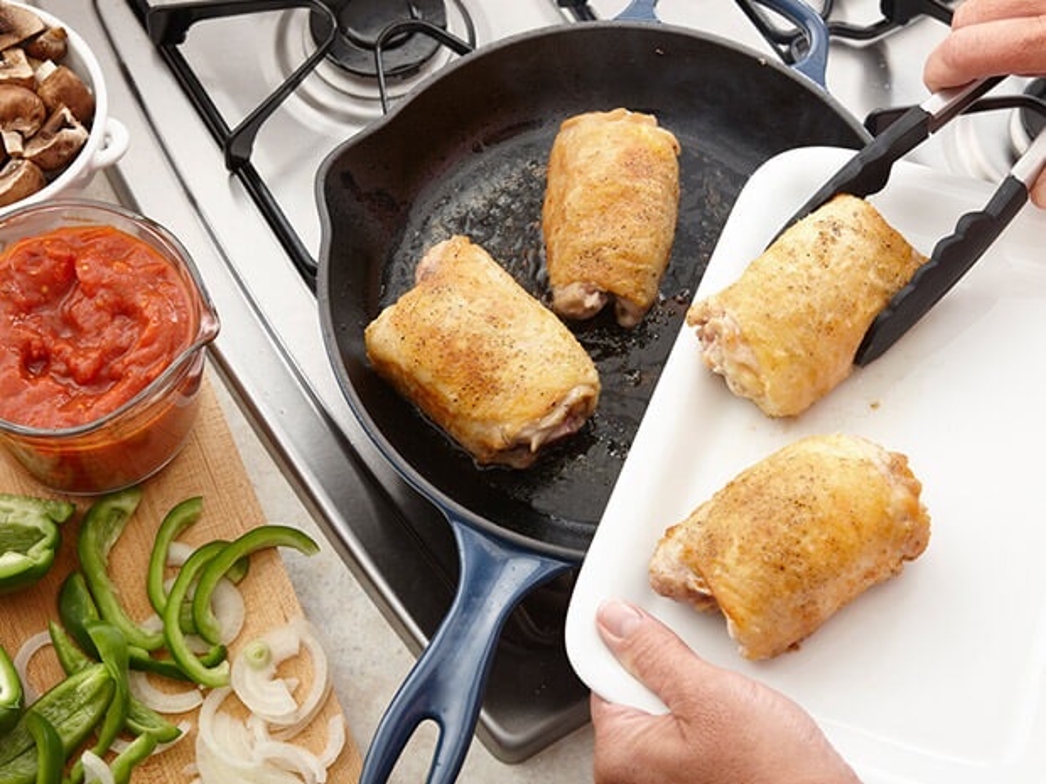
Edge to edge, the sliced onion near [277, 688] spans 4.7 cm.
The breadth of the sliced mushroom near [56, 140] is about 3.0 cm.
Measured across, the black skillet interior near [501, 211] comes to 27.9 cm.
